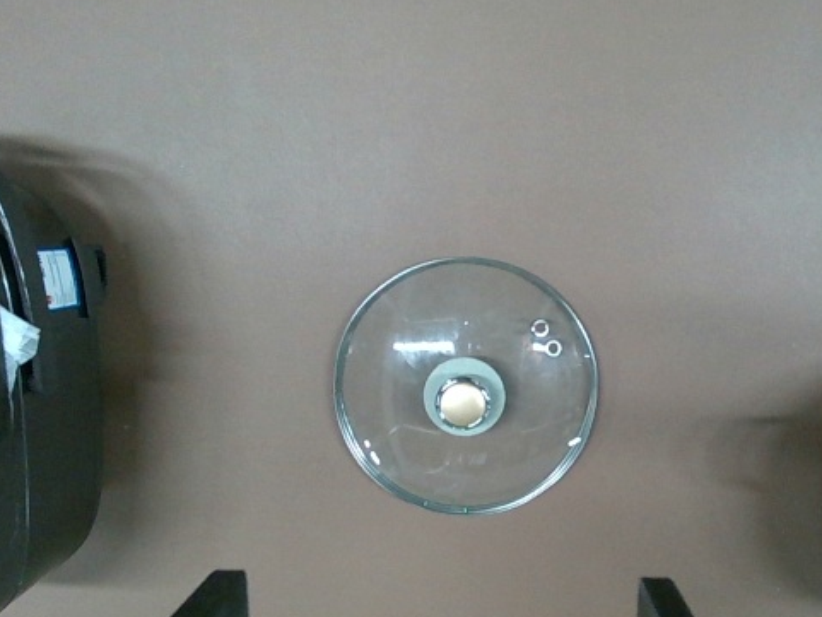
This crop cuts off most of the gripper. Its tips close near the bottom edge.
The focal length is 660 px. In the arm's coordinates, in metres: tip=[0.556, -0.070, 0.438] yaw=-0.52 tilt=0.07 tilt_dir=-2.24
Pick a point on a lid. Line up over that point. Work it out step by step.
Lid: pixel (463, 383)
Where the gripper would land: (478, 359)
Offset right in the picture: about -0.013 m
Offset up in the picture: about -0.016 m
Picture right, in the arm's axes = (cos(yaw), sin(yaw)) = (cos(-0.52), sin(-0.52)) = (0.868, -0.497)
Picture up, in the arm's axes = (-sin(yaw), cos(yaw)) = (0.497, 0.868)
Move = offset right * picture right + offset up * picture up = -0.013 * (0.868, -0.497) + (-0.016) * (0.497, 0.868) = (-0.019, -0.007) m
Goal = tip + move = (0.556, -0.070) + (-0.019, -0.007) = (0.537, -0.077) m
Distance to move = sqrt((-0.019)^2 + (-0.007)^2) = 0.02025 m
Already lined up (within 0.02 m)? 0.02025 >= 0.02, so no
